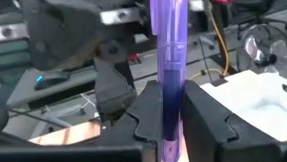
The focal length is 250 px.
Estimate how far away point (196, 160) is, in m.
0.077
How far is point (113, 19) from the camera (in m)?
0.192
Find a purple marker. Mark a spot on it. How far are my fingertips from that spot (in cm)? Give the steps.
Where the fingertips would meet: pixel (174, 90), depth ≈ 10.9 cm
Purple marker: pixel (168, 25), depth ≈ 9.3 cm
Ahead = object depth - fingertip depth = 9.3 - 10.9 = -1.6 cm
Right of the fingertips ≈ -0.4 cm
Down from the fingertips ≈ -2.7 cm
Total distance = √(ahead² + right² + down²) = √((-1.6)² + (-0.4)² + (-2.7)²) = 3.2 cm
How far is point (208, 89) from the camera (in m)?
0.712
